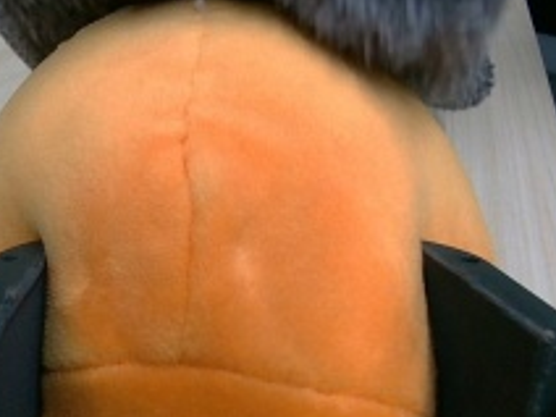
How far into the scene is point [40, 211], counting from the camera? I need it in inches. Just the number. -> 3.2
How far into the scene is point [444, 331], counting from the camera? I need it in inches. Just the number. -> 3.4
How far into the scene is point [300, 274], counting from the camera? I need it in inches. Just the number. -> 3.1
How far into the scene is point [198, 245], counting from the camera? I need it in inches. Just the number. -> 3.0
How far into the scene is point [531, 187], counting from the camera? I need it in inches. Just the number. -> 9.4
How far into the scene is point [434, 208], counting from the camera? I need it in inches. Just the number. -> 3.9
